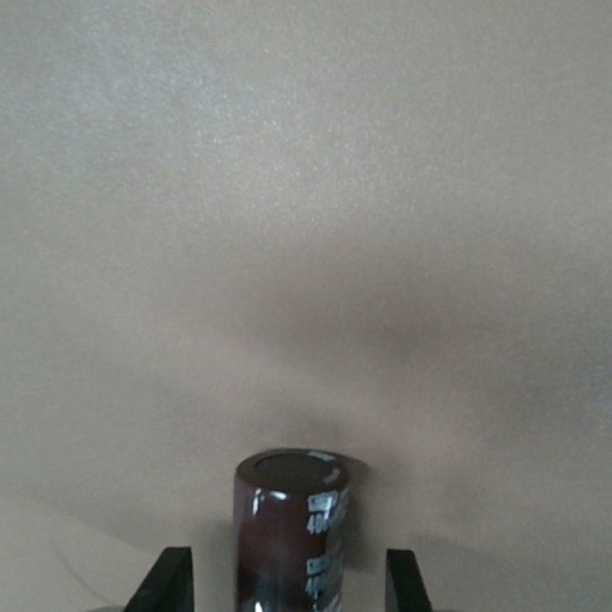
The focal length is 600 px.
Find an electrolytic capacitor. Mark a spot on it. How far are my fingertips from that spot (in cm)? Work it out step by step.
Where the fingertips would meet: pixel (286, 599), depth ≈ 16.4 cm
Electrolytic capacitor: pixel (293, 574), depth ≈ 14.3 cm
Ahead = object depth - fingertip depth = 14.3 - 16.4 = -2.1 cm
Right of the fingertips ≈ 0.3 cm
Down from the fingertips ≈ -1.4 cm
Total distance = sqrt(ahead^2 + right^2 + down^2) = sqrt((-2.1)^2 + 0.3^2 + (-1.4)^2) = 2.5 cm
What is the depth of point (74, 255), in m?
0.161
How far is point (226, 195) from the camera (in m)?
0.152
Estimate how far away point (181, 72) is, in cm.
14.7
